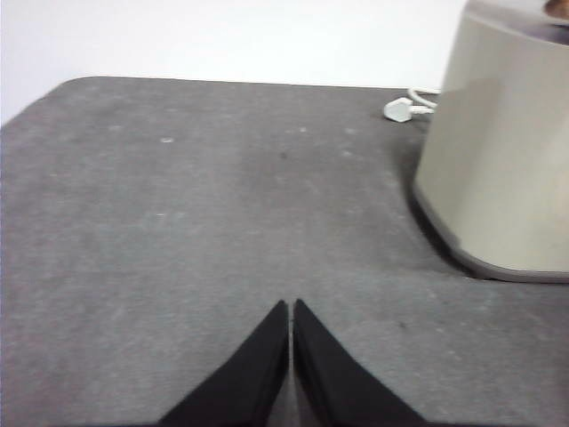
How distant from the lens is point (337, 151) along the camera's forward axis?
1.624 ft

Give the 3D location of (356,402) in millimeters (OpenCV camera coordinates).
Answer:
(11, 33, 71)

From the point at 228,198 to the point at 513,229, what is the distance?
242 mm

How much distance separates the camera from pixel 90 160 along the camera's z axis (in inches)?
17.24

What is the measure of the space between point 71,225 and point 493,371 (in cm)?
33.4

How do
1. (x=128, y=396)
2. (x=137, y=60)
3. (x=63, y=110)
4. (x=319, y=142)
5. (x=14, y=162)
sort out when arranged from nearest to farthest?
(x=128, y=396) < (x=14, y=162) < (x=319, y=142) < (x=63, y=110) < (x=137, y=60)

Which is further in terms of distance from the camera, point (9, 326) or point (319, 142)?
point (319, 142)

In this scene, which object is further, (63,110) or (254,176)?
(63,110)

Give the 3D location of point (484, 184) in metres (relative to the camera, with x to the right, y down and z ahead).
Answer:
(0.132, -0.020, 0.278)

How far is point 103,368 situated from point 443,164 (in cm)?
28.0

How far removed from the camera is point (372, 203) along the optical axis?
15.77 inches

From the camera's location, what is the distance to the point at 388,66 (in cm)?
70.9

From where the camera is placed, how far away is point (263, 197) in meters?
0.397

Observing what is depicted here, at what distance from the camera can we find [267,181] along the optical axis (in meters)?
0.424

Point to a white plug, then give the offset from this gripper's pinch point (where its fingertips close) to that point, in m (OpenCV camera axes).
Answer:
[398, 111], offset (0.154, -0.178, 0.461)

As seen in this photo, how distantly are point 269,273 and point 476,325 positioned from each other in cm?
14.9

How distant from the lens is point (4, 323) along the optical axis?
0.256 meters

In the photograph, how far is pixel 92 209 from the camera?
363 millimetres
